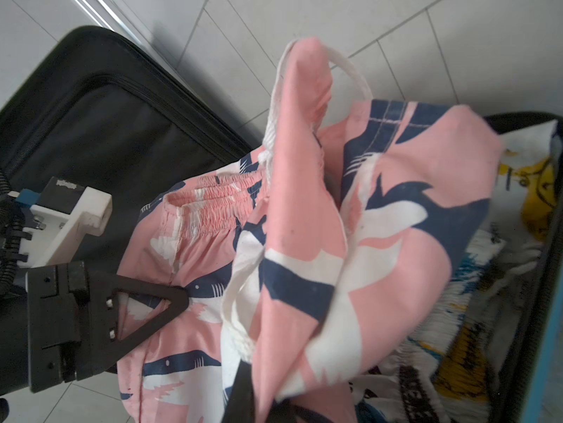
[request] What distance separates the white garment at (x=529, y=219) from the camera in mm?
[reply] 170 millimetres
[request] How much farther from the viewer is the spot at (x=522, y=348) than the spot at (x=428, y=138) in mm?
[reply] 22 millimetres
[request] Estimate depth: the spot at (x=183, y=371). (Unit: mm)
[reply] 186 millimetres
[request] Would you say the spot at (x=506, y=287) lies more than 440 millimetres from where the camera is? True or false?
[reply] False
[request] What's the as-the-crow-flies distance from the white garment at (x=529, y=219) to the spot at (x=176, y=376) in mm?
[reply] 272 millimetres
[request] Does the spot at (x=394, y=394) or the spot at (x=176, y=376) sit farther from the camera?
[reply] The spot at (x=176, y=376)
